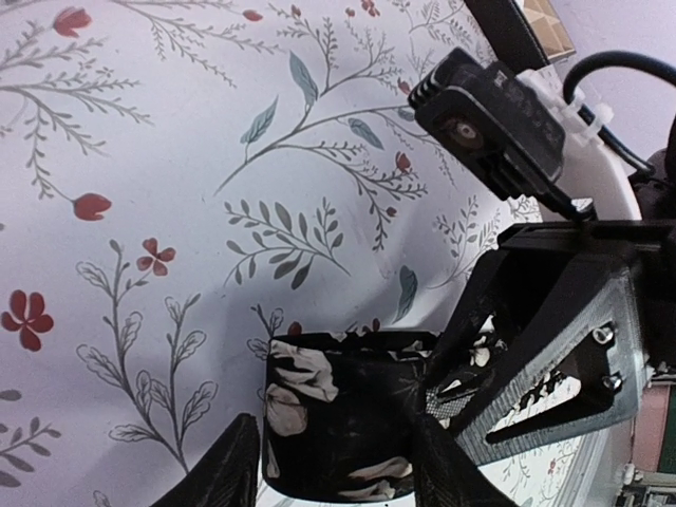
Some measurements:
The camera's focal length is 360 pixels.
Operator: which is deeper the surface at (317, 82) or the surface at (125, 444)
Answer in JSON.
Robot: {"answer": "surface at (317, 82)"}
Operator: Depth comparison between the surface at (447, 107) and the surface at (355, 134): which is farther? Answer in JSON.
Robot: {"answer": "surface at (355, 134)"}
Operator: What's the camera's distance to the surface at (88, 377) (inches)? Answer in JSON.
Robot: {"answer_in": 3.3}
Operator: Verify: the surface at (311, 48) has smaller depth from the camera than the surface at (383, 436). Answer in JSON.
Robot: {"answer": false}
